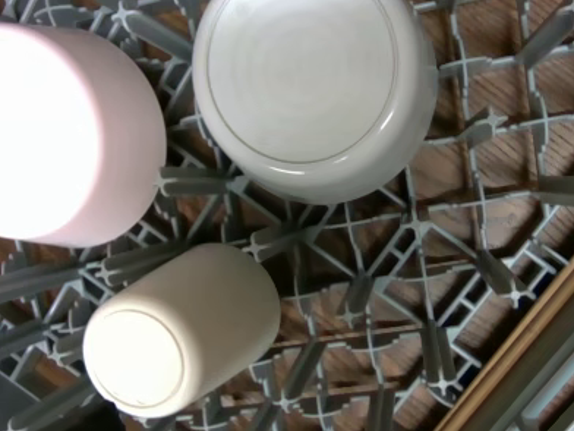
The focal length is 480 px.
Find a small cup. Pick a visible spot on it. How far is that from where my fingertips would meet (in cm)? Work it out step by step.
Where the fingertips would meet: pixel (348, 428), depth ~ 9.5 cm
Small cup: pixel (37, 131), depth ~ 21.7 cm
Forward = object depth - fingertip depth = 21.7 - 9.5 = 12.2 cm
Right of the fingertips ~ -14.4 cm
Down from the fingertips ~ -9.3 cm
Straight-line distance = sqrt(forward**2 + right**2 + down**2) = sqrt(12.2**2 + (-14.4)**2 + (-9.3)**2) = 21.0 cm
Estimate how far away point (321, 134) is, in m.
0.203
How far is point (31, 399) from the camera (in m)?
0.330
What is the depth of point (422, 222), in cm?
28.3
